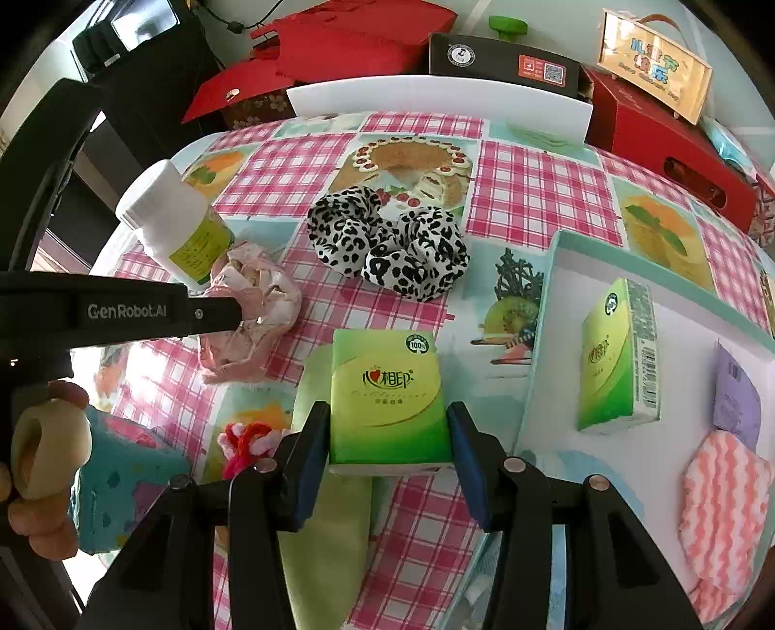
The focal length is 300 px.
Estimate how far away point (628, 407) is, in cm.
8.0
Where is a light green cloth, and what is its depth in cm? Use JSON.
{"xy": [324, 559], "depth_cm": 10.6}
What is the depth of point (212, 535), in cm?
6.1
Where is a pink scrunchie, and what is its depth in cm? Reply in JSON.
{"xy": [243, 274], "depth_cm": 16.2}
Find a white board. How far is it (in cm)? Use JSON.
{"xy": [550, 416], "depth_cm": 12.5}
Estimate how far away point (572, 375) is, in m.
0.131
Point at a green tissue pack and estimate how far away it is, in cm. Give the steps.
Location: (388, 416)
Edges: (331, 402), (443, 402)
Span in pixels = 443 - 331 = 112 px
True span: about 4.4 cm
Depth = focal length * true span / span in pixels = 300 * 4.4 / 112 = 11.8 cm
